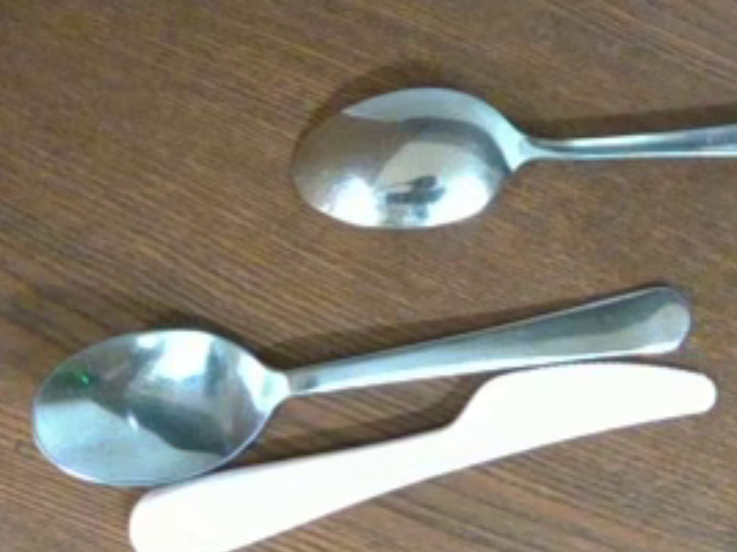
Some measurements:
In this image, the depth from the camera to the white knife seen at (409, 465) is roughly twenty-six centimetres.
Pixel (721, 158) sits twenty-nine centimetres from the camera.
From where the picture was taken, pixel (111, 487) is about twenty-five centimetres away.
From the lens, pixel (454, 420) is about twenty-six centimetres away.
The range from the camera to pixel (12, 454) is twenty-five centimetres.
